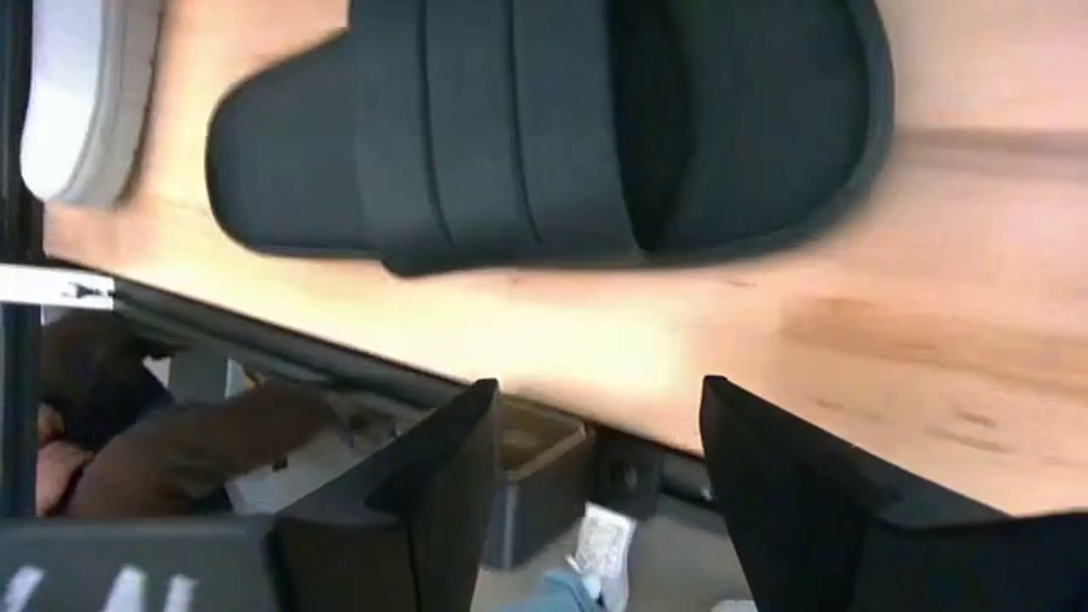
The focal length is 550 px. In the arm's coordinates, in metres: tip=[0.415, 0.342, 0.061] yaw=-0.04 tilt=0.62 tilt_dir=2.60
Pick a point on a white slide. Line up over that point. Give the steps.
White slide: pixel (96, 34)
Going straight down, the gripper lands at: (698, 358)
Gap right in the picture ~ -0.302 m
Gap up in the picture ~ 0.142 m
Picture right, in the arm's axes = (cos(yaw), sin(yaw)) = (cos(-0.04), sin(-0.04)) = (0.999, -0.040)
Picture up, in the arm's axes = (-sin(yaw), cos(yaw)) = (0.040, 0.999)
Move = gap right * picture right + gap up * picture up = -0.302 * (0.999, -0.040) + 0.142 * (0.040, 0.999) = (-0.296, 0.154) m
Goal = tip + move = (0.415, 0.342) + (-0.296, 0.154) = (0.119, 0.496) m
Distance to move = sqrt((-0.296)**2 + 0.154**2) = 0.334 m
Lined up to begin with (within 0.02 m)? 0.334 >= 0.02, so no
